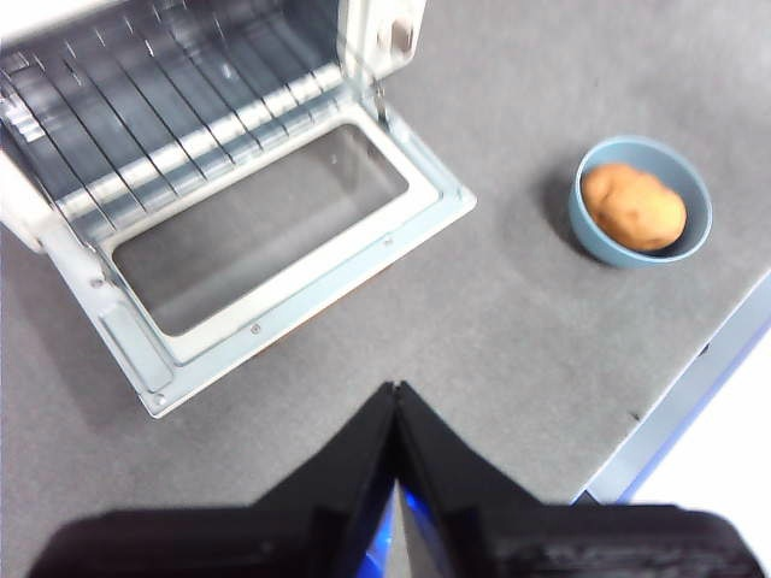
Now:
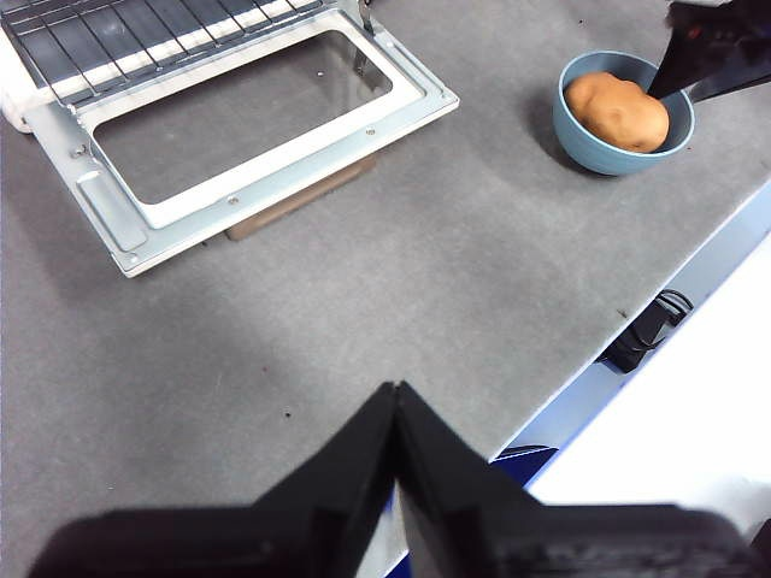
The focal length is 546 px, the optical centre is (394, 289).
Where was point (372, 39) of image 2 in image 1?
[388, 132]
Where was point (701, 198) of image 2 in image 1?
[714, 283]
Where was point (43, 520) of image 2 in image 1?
out of view
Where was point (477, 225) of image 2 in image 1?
[493, 324]
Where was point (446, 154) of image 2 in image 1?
[461, 245]
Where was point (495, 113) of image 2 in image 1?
[510, 196]
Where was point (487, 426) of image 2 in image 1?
hidden
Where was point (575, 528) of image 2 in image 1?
on the gripper
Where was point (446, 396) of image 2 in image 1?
hidden
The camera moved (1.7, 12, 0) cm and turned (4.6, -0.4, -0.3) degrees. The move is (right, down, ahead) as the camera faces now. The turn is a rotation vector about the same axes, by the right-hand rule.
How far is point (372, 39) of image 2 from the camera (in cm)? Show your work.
Same point in image 1: (388, 132)
Lens distortion: small
Without the rotation = (388, 132) rotated by (-4.6, 0.4, 0.3) degrees = (393, 178)
Parallax in y = 178 - 39 = 139 px
Pixels from centre = 178 - 289 = -111 px
Depth = (focal length * move down - pixels from centre * move ahead) / parallax = (546 * 12 - (-111) * 0) / 139 = (6552 - 0) / 139 = 6552 / 139 = 47.1 cm
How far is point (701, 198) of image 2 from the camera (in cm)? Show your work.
Same point in image 1: (714, 283)
Lens distortion: small
Without the rotation = (714, 283) rotated by (-4.6, 0.4, 0.3) degrees = (720, 329)
Parallax in y = 329 - 198 = 131 px
Pixels from centre = 329 - 289 = 40 px
Depth = (focal length * move down - pixels from centre * move ahead) / parallax = (546 * 12 - 40 * 0) / 131 = (6552 - 0) / 131 = 6552 / 131 = 50.0 cm
